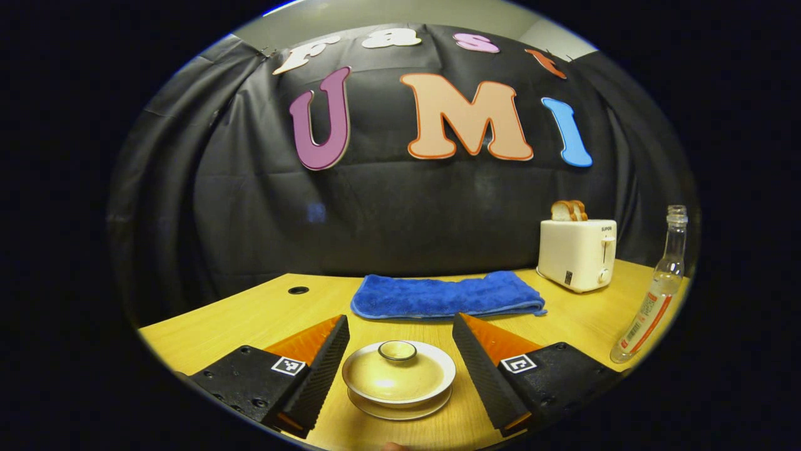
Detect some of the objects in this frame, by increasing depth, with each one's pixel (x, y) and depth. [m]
blue towel: [503, 292], 0.283 m
bread slice: [561, 210], 0.354 m
orange letter: [437, 99], 0.387 m
purple letter: [315, 156], 0.449 m

